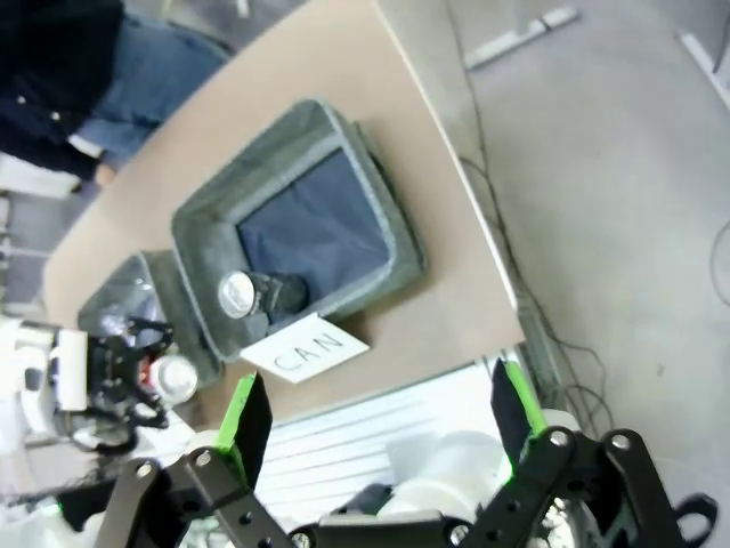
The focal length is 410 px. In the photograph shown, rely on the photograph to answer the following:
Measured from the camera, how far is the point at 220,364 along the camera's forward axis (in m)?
0.591

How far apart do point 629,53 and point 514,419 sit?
4.671 feet

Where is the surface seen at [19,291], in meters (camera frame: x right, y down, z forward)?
(-3.356, 0.089, 3.036)

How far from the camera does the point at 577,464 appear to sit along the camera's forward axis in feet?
0.294

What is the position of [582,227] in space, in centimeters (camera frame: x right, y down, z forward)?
(62.9, -15.9, 109.0)

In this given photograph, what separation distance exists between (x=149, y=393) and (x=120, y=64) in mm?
649

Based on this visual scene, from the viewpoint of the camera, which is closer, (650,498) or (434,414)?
(650,498)

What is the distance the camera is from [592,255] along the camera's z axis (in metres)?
1.073

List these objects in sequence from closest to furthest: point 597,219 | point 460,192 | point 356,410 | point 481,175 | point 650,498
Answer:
point 650,498 → point 460,192 → point 356,410 → point 597,219 → point 481,175

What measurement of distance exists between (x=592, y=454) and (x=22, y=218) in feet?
16.471

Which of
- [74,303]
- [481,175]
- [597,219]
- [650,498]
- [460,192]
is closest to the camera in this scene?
[650,498]

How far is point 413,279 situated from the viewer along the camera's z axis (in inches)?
18.76

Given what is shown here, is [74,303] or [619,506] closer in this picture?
[619,506]

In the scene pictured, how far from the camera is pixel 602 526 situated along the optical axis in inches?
3.21

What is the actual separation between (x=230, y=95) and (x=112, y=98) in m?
0.289

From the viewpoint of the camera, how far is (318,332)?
1.408ft

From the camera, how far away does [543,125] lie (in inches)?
45.28

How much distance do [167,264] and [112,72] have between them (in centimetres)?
45.1

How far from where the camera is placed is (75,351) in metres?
0.355

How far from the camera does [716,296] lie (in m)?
0.877

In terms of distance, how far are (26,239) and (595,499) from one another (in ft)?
15.582

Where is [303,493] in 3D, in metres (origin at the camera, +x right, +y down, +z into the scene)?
(-0.113, 0.388, 0.693)

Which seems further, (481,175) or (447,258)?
(481,175)
